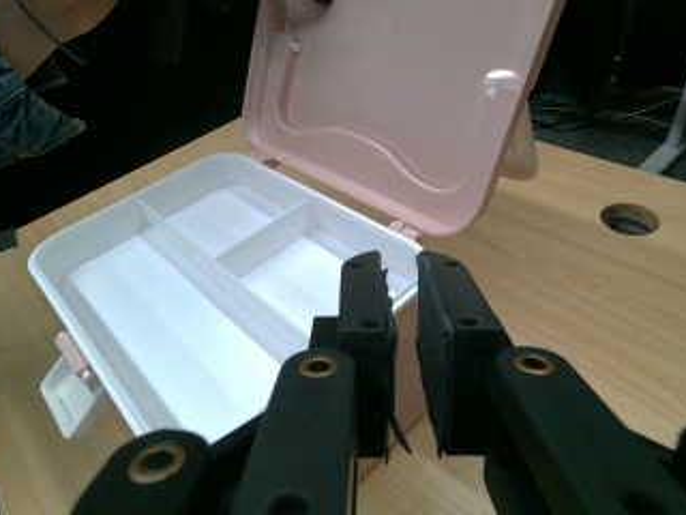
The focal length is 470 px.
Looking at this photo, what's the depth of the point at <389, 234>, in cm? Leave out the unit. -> 26.3
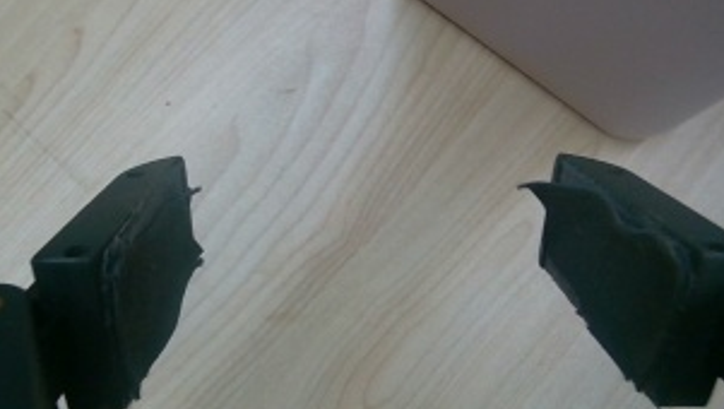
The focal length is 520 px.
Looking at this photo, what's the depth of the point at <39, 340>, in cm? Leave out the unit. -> 6.6
